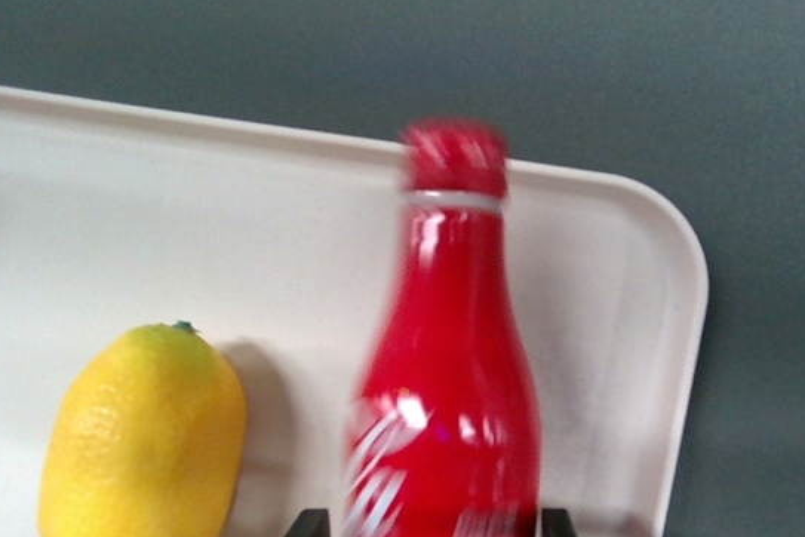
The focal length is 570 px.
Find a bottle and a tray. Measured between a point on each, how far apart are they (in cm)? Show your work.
Bottle: at (442, 465), depth: about 12.5 cm
Tray: at (128, 215), depth: about 21.6 cm
Gap in the image plane: about 14.4 cm
Depth gap = 21.6 - 12.5 = 9.1 cm
Straight-line distance = sqrt(gap in the image plane^2 + depth gap^2) = sqrt(14.4^2 + 9.1^2) = 17.0 cm
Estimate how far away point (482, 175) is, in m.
0.13
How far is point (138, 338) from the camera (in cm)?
16.2
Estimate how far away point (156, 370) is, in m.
0.16
